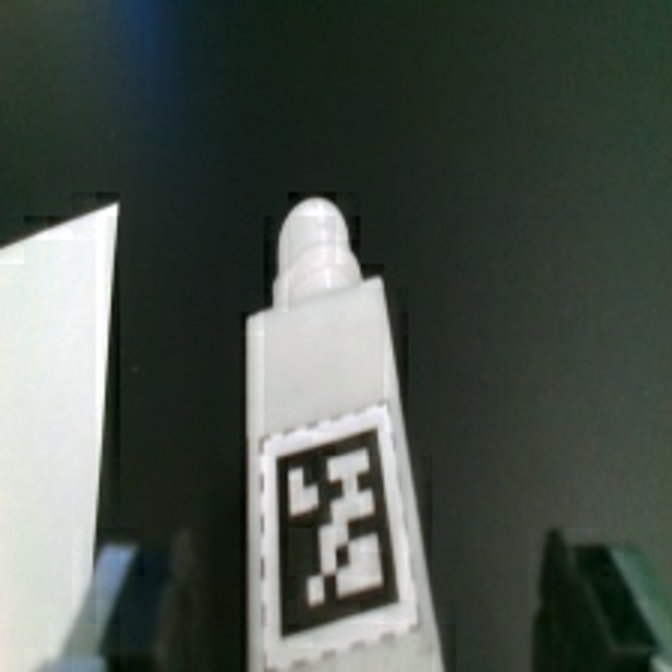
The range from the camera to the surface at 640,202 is 146 millimetres.
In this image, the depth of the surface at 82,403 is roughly 139 millimetres.
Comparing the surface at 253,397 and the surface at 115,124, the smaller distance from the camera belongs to the surface at 253,397.
